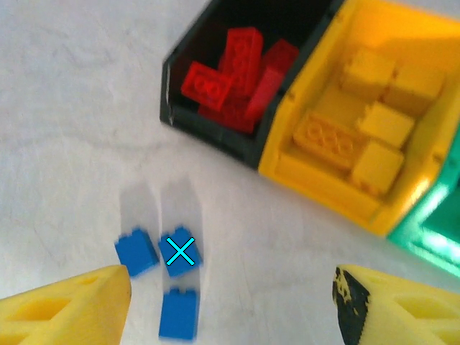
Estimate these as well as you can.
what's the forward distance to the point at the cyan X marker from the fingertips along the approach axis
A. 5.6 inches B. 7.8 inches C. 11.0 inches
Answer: A. 5.6 inches
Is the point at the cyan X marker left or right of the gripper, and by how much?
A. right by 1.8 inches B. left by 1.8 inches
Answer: B. left by 1.8 inches
